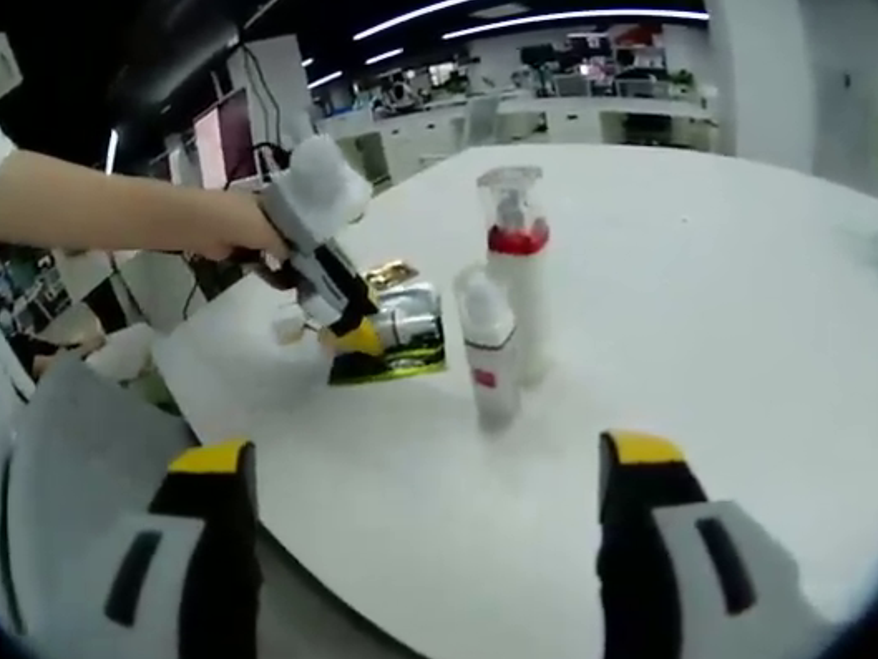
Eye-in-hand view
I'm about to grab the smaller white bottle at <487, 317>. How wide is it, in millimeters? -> 31 mm.
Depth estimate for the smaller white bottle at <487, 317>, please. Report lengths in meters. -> 0.199 m.
